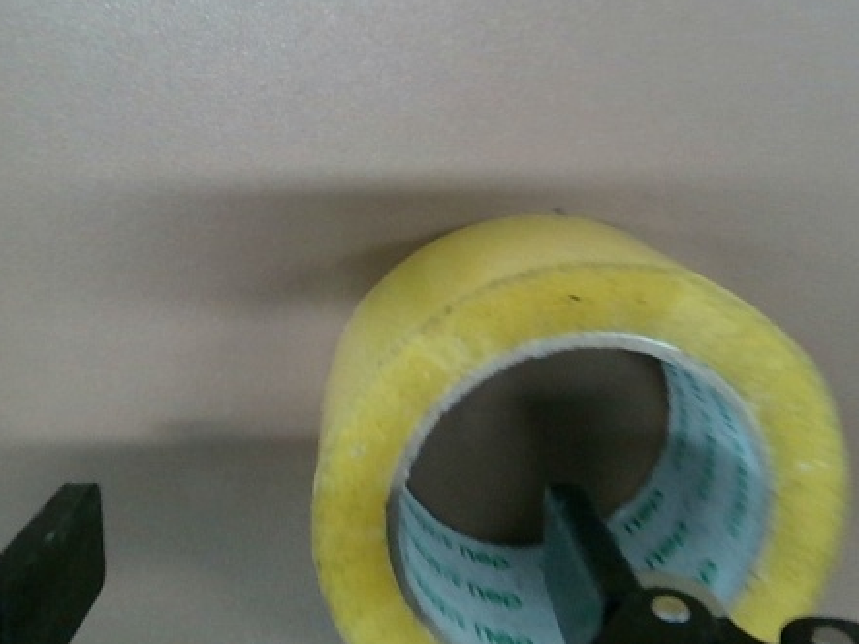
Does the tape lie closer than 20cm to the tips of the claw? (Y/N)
Y.
